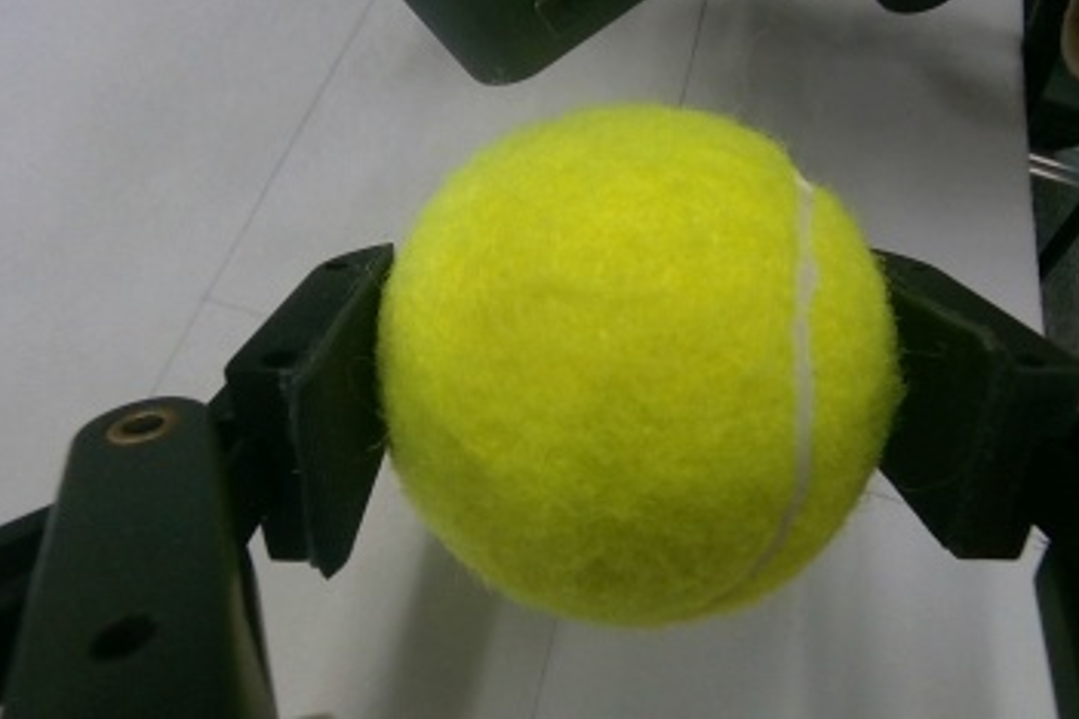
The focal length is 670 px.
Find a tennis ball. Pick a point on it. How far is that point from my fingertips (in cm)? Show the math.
Where the fingertips would meet: pixel (603, 321), depth ≈ 10.8 cm
Tennis ball: pixel (640, 379), depth ≈ 5.8 cm
Ahead = object depth - fingertip depth = 5.8 - 10.8 = -5.0 cm
Right of the fingertips ≈ 0.1 cm
Down from the fingertips ≈ 0.7 cm
Total distance = sqrt(ahead^2 + right^2 + down^2) = sqrt((-5.0)^2 + 0.1^2 + 0.7^2) = 5.0 cm
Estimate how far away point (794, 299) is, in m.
0.060
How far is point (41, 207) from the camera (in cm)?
15.1
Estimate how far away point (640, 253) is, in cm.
5.8
